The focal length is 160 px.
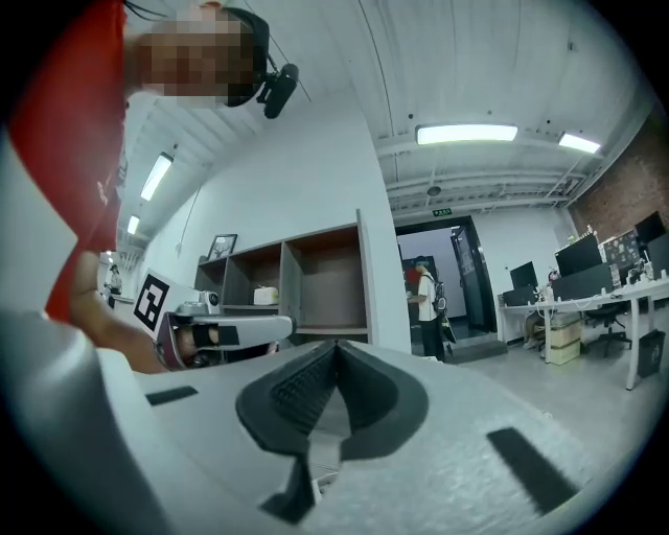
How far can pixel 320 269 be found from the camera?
0.57m

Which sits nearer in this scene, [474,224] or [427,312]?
[427,312]

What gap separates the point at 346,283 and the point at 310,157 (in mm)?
755

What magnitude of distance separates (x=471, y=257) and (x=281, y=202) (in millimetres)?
3707

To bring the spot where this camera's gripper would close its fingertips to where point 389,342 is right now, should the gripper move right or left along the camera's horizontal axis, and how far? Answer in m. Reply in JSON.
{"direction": "right", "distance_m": 0.166}

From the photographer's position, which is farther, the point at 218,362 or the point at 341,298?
the point at 341,298

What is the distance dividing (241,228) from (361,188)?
0.71m

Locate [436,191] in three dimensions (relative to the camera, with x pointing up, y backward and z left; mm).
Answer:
(1043, -1944, -1437)

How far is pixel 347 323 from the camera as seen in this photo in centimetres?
49.2

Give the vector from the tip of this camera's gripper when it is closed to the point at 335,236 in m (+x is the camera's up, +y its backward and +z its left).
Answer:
(0.138, -0.382, -0.001)

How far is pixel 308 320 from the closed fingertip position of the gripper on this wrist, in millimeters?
463

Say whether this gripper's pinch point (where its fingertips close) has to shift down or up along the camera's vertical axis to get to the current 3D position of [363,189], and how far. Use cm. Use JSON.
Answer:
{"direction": "up", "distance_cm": 36.2}

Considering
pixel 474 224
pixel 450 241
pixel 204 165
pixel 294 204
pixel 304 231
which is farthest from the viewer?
pixel 450 241

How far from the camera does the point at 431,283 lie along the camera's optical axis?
6.588ft

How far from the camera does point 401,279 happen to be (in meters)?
0.48

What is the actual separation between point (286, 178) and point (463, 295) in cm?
403.1

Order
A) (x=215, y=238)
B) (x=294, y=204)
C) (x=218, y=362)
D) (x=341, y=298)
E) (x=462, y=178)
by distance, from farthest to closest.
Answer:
(x=462, y=178), (x=215, y=238), (x=294, y=204), (x=341, y=298), (x=218, y=362)

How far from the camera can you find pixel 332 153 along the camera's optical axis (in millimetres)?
746

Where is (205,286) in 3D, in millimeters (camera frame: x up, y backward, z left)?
(-128, -718, 726)

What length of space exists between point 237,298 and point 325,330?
1.514 feet

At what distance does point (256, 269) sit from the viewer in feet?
2.27

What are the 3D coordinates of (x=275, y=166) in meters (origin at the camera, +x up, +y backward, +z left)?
(0.641, -0.906, 0.406)

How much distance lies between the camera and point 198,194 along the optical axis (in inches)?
57.31

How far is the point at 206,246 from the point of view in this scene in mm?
982

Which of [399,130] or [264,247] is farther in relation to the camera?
[399,130]

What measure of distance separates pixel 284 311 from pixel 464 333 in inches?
144.71

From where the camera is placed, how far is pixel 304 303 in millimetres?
555
